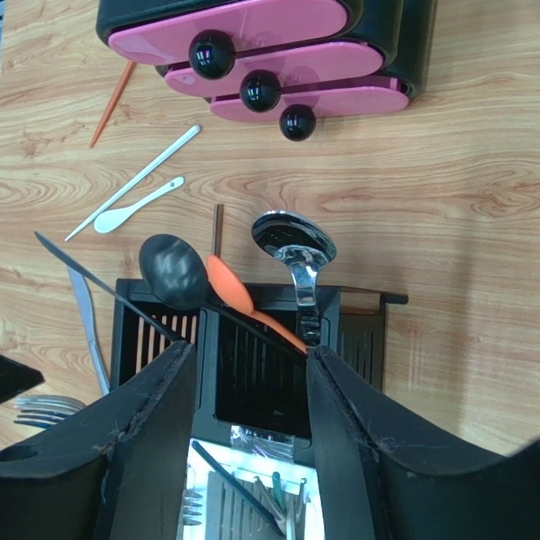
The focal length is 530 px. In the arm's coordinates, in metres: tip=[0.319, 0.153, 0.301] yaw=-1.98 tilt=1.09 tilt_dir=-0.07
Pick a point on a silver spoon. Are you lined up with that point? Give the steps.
Silver spoon: pixel (291, 239)
Where the gripper would land, going straight down: (463, 349)
Error right in the picture ≈ -0.039 m
Error up in the picture ≈ 0.054 m
Picture right, in the arm's axes = (cos(yaw), sin(yaw)) = (cos(-1.98), sin(-1.98)) = (-0.398, -0.917)
Picture up, in the arm's axes = (-sin(yaw), cos(yaw)) = (0.917, -0.398)
Move = error right × picture right + error up × picture up = -0.039 × (-0.398, -0.917) + 0.054 × (0.917, -0.398) = (0.065, 0.014) m
Target = tip + move = (0.319, 0.153) + (0.065, 0.014) = (0.384, 0.167) m
Distance to move = √(0.065² + 0.014²) = 0.066 m
Lined up (within 0.02 m)? 0.066 ≥ 0.02, so no
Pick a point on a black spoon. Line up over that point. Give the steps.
Black spoon: pixel (175, 275)
Where the gripper would land, going straight down: (463, 349)
Error right in the picture ≈ -0.139 m
Error up in the picture ≈ 0.047 m
Picture right, in the arm's axes = (cos(yaw), sin(yaw)) = (cos(-1.98), sin(-1.98)) = (-0.398, -0.917)
Picture up, in the arm's axes = (-sin(yaw), cos(yaw)) = (0.917, -0.398)
Move = error right × picture right + error up × picture up = -0.139 × (-0.398, -0.917) + 0.047 × (0.917, -0.398) = (0.098, 0.109) m
Target = tip + move = (0.319, 0.153) + (0.098, 0.109) = (0.417, 0.262) m
Distance to move = √(0.098² + 0.109²) = 0.147 m
Lined up before the move (within 0.02 m)? 0.147 ≥ 0.02, so no
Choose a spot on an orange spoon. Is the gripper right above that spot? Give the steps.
Orange spoon: pixel (226, 282)
Where the gripper would land, going straight down: (463, 349)
Error right in the picture ≈ -0.099 m
Error up in the picture ≈ 0.041 m
Picture right, in the arm's axes = (cos(yaw), sin(yaw)) = (cos(-1.98), sin(-1.98)) = (-0.398, -0.917)
Picture up, in the arm's axes = (-sin(yaw), cos(yaw)) = (0.917, -0.398)
Move = error right × picture right + error up × picture up = -0.099 × (-0.398, -0.917) + 0.041 × (0.917, -0.398) = (0.077, 0.074) m
Target = tip + move = (0.319, 0.153) + (0.077, 0.074) = (0.396, 0.227) m
Distance to move = √(0.077² + 0.074²) = 0.107 m
Lined up (within 0.02 m)? 0.107 ≥ 0.02, so no
